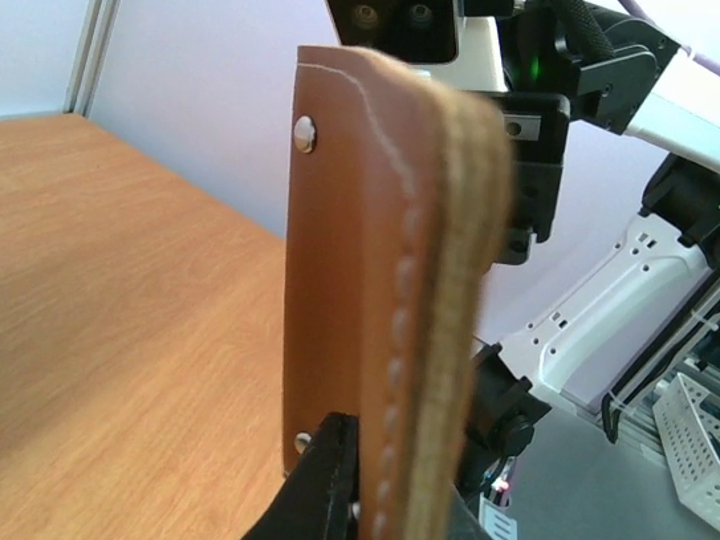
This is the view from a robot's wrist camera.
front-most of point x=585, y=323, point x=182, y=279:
Point x=585, y=323
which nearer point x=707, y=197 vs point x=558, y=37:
Point x=558, y=37
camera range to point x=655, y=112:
13 in
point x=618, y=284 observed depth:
18 in
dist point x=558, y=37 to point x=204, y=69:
26 in
